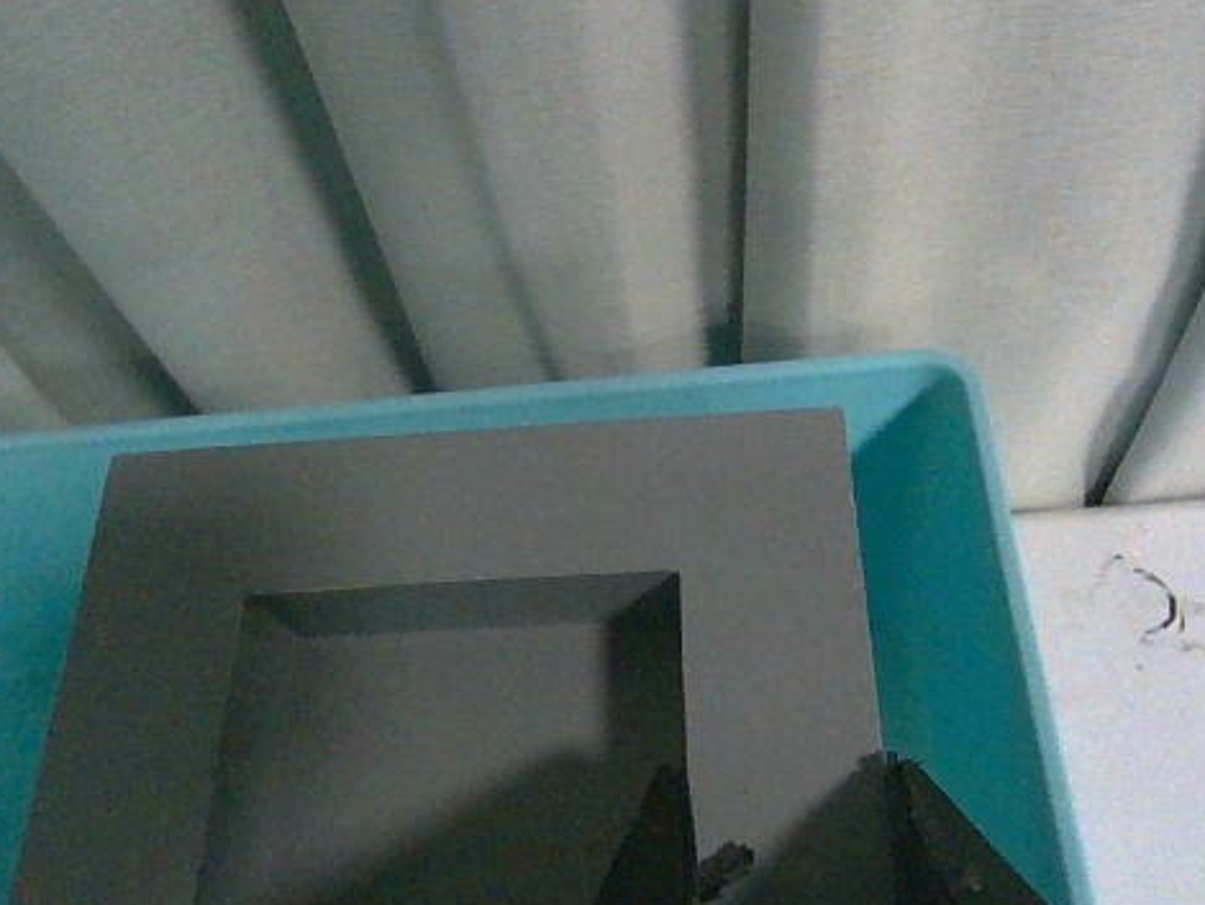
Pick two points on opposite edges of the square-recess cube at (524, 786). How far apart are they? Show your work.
Real size ~ 8.1 cm
Endpoints: (36, 790), (875, 784)
Apparent size = sqrt((875 - 36)**2 + (790 - 784)**2) = 839 px
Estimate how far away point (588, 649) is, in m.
0.112
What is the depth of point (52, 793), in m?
0.099
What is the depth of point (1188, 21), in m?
0.195
